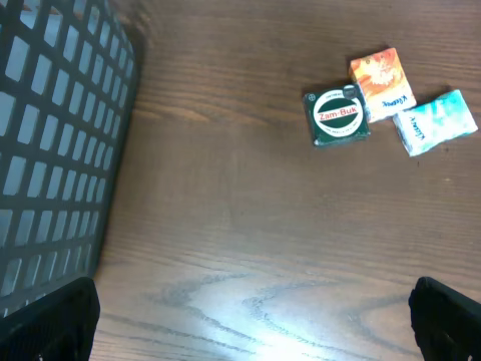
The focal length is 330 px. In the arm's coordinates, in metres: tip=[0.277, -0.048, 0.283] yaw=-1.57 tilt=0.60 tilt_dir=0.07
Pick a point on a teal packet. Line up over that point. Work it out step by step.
Teal packet: at (436, 121)
Going straight down, the gripper lands at: (261, 246)
Offset right in the picture ≈ 0.191 m
Offset up in the picture ≈ 0.138 m
Picture right, in the arm's axes = (cos(yaw), sin(yaw)) = (cos(-1.57), sin(-1.57)) = (0.001, -1.000)
Picture up, in the arm's axes = (-sin(yaw), cos(yaw)) = (1.000, 0.001)
Move = offset right × picture right + offset up × picture up = 0.191 × (0.001, -1.000) + 0.138 × (1.000, 0.001) = (0.138, -0.191) m
Target = tip + move = (0.277, -0.048) + (0.138, -0.191) = (0.415, -0.239) m
Length of the move = √(0.138² + (-0.191)²) = 0.236 m
Already lined up (within 0.02 m)? 0.236 ≥ 0.02, so no
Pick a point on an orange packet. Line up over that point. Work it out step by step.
Orange packet: at (376, 70)
Going straight down, the gripper lands at: (261, 246)
Offset right in the picture ≈ 0.131 m
Offset up in the picture ≈ 0.201 m
Picture right, in the arm's axes = (cos(yaw), sin(yaw)) = (cos(-1.57), sin(-1.57)) = (0.001, -1.000)
Picture up, in the arm's axes = (-sin(yaw), cos(yaw)) = (1.000, 0.001)
Move = offset right × picture right + offset up × picture up = 0.131 × (0.001, -1.000) + 0.201 × (1.000, 0.001) = (0.201, -0.131) m
Target = tip + move = (0.277, -0.048) + (0.201, -0.131) = (0.478, -0.179) m
Length of the move = √(0.201² + (-0.131)²) = 0.240 m
Already lined up (within 0.02 m)? 0.240 ≥ 0.02, so no
